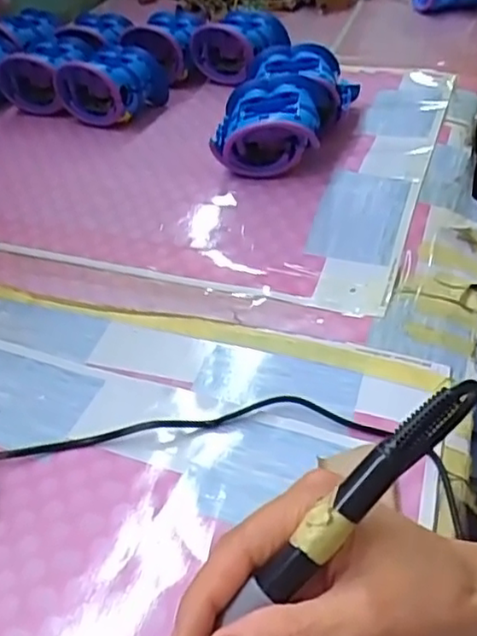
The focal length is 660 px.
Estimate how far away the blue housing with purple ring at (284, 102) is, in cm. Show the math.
Opposite edges: (329, 50), (231, 172)
Real size ~ 14.8 cm
Size in the image = sqrt((329 - 231)**2 + (172 - 50)**2) = 156 px
Depth = focal length * real size / size in the image = 660 * 14.8 / 156 = 62.6 cm
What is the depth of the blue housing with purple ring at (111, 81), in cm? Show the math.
Opposite edges: (63, 105), (163, 68)
Real size ~ 11.3 cm
Size in the image = sqrt((163 - 63)**2 + (105 - 68)**2) = 107 px
Depth = focal length * real size / size in the image = 660 * 11.3 / 107 = 69.7 cm
